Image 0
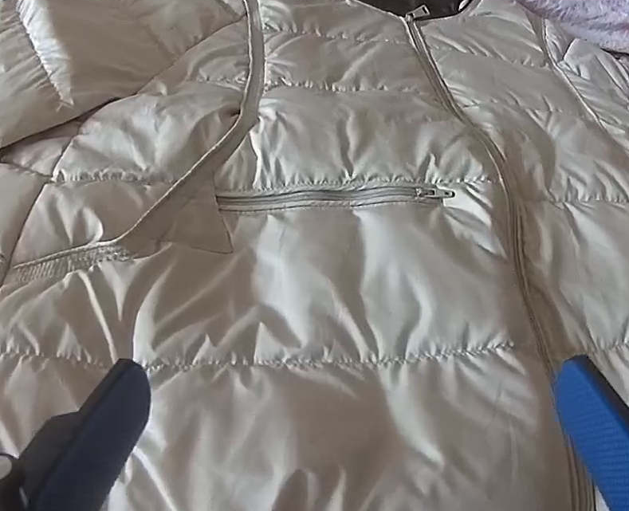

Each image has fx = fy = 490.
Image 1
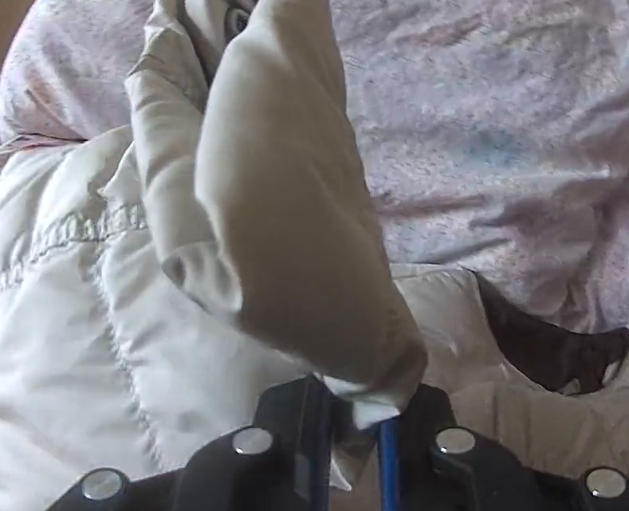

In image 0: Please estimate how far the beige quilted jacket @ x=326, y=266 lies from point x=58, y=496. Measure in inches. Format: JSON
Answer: {"answer_in": 6.6}
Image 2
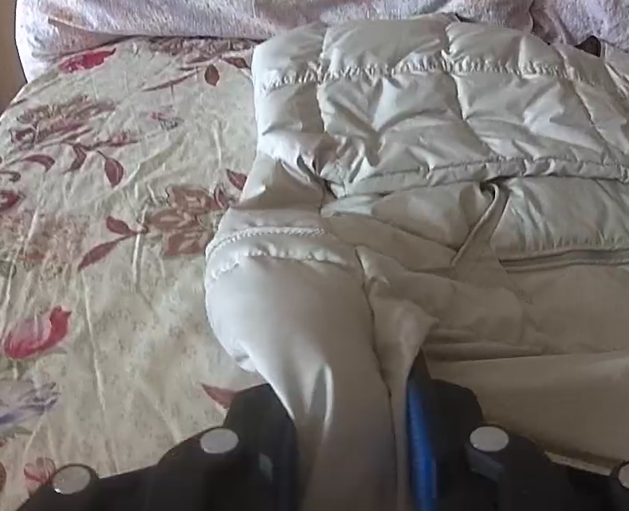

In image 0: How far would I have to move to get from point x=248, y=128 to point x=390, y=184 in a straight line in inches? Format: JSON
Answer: {"answer_in": 3.5}
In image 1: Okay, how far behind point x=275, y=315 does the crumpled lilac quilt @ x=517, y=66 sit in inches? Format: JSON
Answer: {"answer_in": 11.7}
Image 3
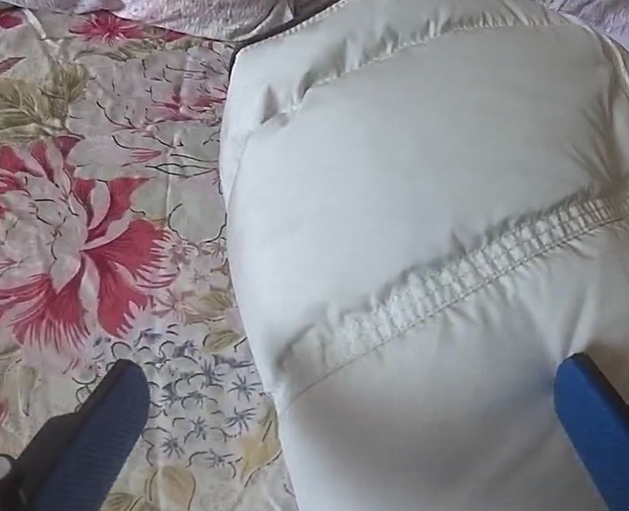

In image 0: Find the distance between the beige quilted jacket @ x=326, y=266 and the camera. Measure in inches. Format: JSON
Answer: {"answer_in": 8.8}
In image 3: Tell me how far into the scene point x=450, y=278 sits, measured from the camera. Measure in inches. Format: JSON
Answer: {"answer_in": 4.7}
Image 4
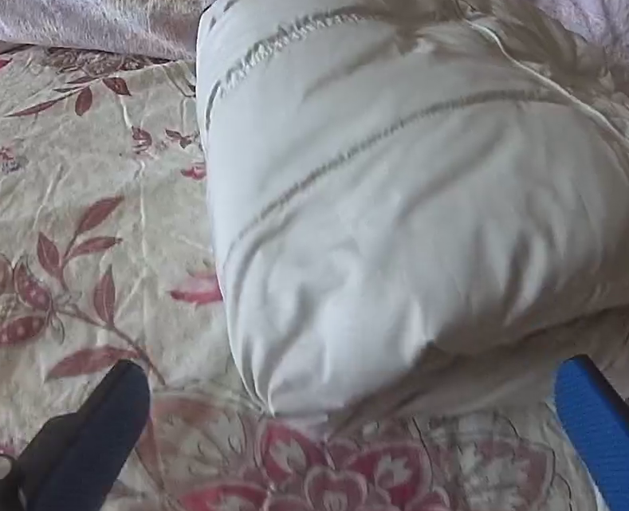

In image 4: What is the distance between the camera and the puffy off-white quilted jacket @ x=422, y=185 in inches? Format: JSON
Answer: {"answer_in": 6.2}
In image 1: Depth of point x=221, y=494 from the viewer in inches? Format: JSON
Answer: {"answer_in": 2.6}
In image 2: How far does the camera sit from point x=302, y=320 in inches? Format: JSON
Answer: {"answer_in": 3.8}
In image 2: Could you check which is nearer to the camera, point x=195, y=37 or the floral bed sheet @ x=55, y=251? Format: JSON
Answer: {"answer": "floral bed sheet @ x=55, y=251"}
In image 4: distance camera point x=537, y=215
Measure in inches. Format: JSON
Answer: {"answer_in": 5.8}
